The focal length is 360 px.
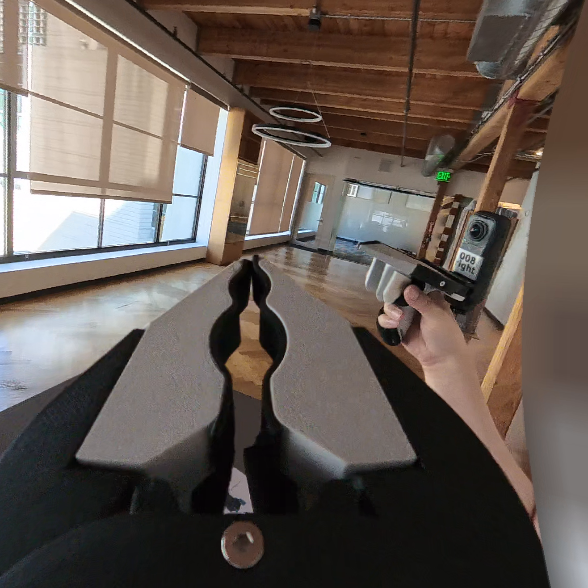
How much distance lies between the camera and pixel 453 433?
0.240 ft

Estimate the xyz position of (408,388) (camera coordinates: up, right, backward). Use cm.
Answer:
(-2.1, 2.4, -8.2)

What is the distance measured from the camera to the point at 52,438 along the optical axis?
2.51 inches

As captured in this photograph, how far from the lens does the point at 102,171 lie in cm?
400.6

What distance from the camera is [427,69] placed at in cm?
426.7

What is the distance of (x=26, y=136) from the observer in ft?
10.512

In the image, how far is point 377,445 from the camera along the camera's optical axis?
69 mm

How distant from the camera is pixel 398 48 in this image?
4286 mm

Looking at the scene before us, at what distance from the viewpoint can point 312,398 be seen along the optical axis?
0.253 ft

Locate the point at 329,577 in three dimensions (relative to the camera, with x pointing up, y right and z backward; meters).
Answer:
(-0.037, 0.004, -0.048)

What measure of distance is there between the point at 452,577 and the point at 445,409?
1.32 inches

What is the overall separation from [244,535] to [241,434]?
0.645 meters

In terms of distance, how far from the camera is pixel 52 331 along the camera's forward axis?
2.898 metres

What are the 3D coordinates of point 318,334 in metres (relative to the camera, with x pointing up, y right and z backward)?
(-0.011, 0.005, -0.095)
